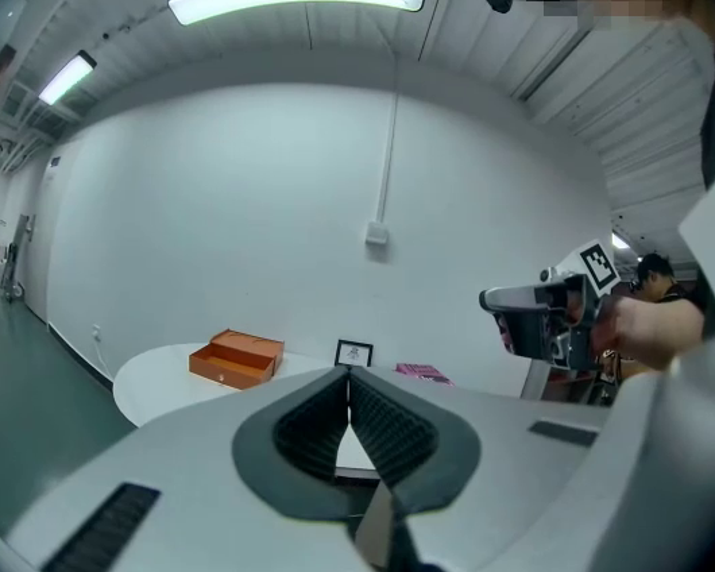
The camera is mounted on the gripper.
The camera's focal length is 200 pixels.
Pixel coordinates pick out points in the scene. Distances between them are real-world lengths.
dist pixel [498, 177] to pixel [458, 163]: 10 inches.
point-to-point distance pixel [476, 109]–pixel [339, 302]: 55 inches.
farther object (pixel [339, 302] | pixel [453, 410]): Pixel [339, 302].
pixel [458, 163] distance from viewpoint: 35 inches.
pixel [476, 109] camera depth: 35 inches.
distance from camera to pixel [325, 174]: 34 inches.
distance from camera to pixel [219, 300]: 33 inches.
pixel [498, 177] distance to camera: 36 inches.
